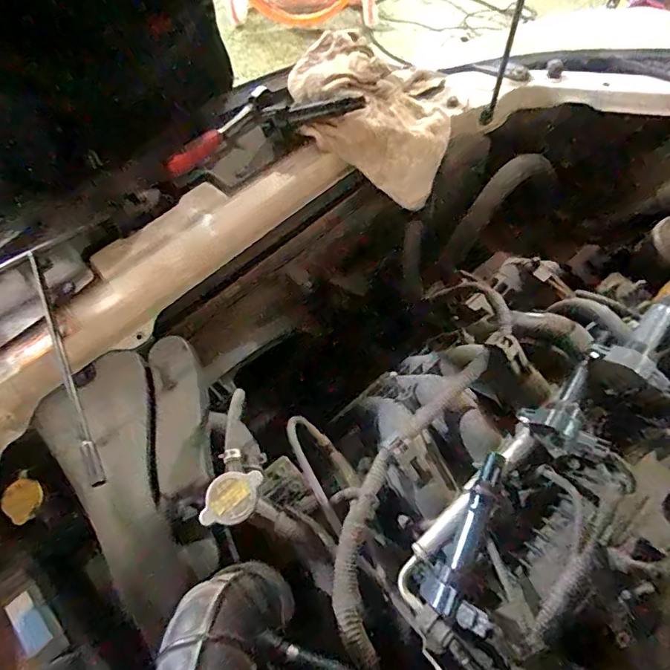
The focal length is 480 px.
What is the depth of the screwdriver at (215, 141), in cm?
64.1
